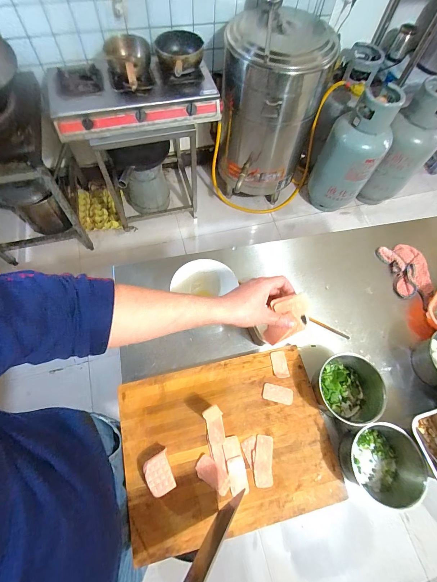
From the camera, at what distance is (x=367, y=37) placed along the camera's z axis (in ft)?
5.059

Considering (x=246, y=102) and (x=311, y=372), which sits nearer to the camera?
(x=311, y=372)

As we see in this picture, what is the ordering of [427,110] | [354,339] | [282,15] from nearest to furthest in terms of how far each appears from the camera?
[354,339] → [282,15] → [427,110]

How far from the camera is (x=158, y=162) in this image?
150.8cm

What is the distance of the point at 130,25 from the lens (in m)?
1.280

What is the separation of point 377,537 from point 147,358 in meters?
1.364

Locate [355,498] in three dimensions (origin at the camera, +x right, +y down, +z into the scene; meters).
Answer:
(0.642, 0.970, 1.315)

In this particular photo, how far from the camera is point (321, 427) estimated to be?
0.572m

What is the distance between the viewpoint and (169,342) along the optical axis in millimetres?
645

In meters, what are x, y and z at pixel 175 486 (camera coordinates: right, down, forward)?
(-0.076, 0.345, 0.496)

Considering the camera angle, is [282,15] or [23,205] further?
[23,205]

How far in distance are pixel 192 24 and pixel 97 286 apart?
153.1 centimetres

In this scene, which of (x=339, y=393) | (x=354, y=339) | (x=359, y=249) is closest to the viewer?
(x=339, y=393)

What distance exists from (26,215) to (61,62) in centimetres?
77.9

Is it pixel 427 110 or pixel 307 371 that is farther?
pixel 427 110

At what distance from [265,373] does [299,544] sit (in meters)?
1.180

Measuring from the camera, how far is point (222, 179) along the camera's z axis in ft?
6.137

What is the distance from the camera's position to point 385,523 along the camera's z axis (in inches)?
48.48

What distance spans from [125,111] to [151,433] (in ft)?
4.059

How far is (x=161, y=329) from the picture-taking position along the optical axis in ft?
1.430

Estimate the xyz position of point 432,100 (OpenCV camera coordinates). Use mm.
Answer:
(1067, -954, 1402)

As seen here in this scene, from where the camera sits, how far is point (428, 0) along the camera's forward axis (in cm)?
135.7

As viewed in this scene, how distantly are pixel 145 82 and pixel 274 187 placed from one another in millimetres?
851
